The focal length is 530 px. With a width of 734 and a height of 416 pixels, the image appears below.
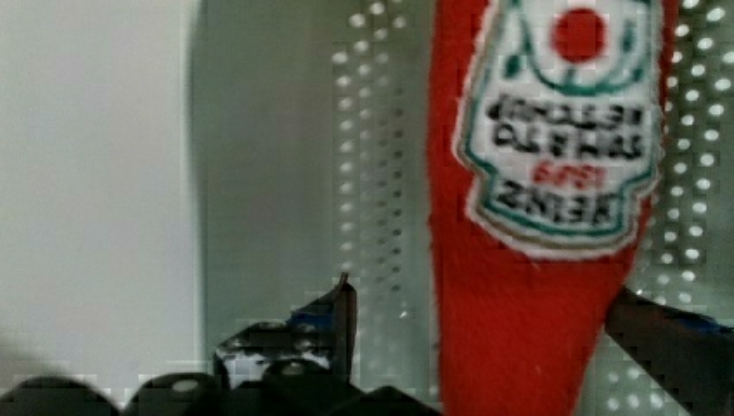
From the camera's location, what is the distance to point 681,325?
13.3 cm

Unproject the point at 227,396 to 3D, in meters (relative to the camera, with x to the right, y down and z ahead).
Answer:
(-0.027, 0.036, 0.100)

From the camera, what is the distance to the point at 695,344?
12.7cm

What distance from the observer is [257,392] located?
0.103 m

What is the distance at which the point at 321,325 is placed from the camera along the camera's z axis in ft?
0.411

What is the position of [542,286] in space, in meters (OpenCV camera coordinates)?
(0.044, 0.022, 0.141)

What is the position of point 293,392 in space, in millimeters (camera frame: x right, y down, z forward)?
(-15, 34, 96)

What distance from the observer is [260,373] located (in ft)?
0.357

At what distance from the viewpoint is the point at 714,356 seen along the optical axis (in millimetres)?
119

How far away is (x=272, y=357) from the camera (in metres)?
0.109

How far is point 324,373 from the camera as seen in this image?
0.335 ft

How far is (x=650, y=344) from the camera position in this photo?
147 mm
